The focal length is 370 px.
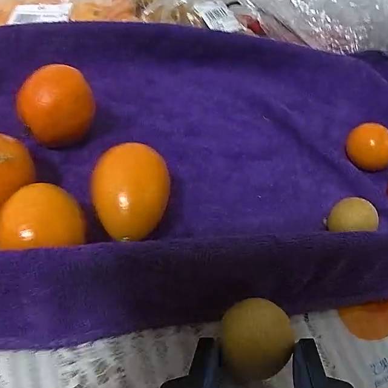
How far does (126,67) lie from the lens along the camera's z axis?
0.257 metres

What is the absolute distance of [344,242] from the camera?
127 millimetres

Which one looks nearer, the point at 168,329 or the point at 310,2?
the point at 168,329

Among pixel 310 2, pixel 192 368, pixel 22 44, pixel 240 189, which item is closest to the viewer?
pixel 192 368

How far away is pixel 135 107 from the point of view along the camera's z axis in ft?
0.741

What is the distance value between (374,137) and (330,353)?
0.141m

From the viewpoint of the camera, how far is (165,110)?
229 millimetres

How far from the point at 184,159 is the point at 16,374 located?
0.429 feet

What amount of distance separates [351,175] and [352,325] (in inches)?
3.75

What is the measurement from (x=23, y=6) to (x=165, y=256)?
283 mm

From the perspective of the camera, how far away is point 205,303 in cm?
12.3

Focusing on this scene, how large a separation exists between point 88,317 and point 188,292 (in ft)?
0.112

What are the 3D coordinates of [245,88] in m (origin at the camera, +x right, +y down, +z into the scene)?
(0.036, -0.078, 0.266)

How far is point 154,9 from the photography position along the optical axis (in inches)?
11.93

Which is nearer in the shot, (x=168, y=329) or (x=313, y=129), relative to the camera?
(x=168, y=329)

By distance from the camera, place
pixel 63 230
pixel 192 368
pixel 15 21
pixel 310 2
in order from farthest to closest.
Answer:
pixel 310 2 → pixel 15 21 → pixel 63 230 → pixel 192 368

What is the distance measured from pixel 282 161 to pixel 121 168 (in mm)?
104

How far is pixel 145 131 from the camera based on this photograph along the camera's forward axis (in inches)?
8.20

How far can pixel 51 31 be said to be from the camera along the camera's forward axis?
23.4cm

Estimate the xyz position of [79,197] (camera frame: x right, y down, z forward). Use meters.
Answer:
(-0.052, 0.000, 0.163)

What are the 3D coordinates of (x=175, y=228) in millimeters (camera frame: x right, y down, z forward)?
(-8, 15, 161)

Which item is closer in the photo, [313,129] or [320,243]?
[320,243]

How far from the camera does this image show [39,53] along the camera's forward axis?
23.5cm
